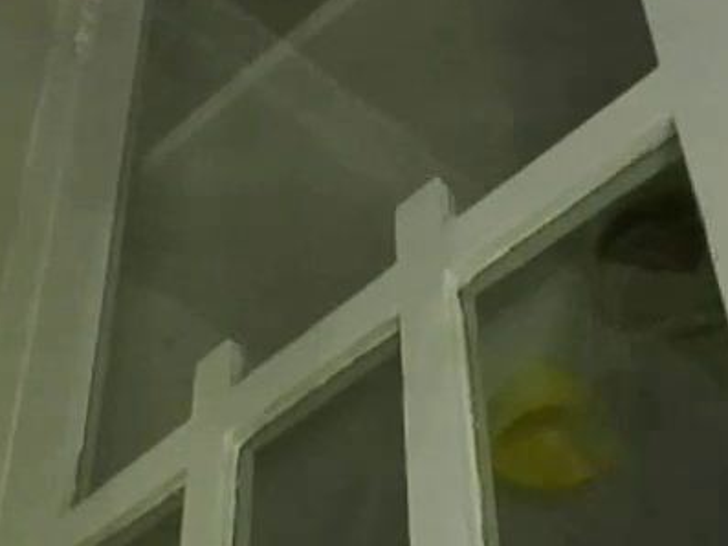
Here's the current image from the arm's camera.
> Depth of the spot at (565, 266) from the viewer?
About 51.5cm.
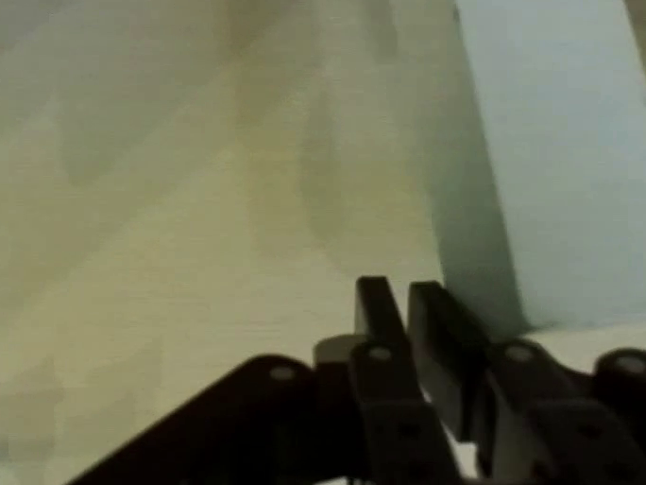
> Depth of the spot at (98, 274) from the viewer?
About 43.1cm.
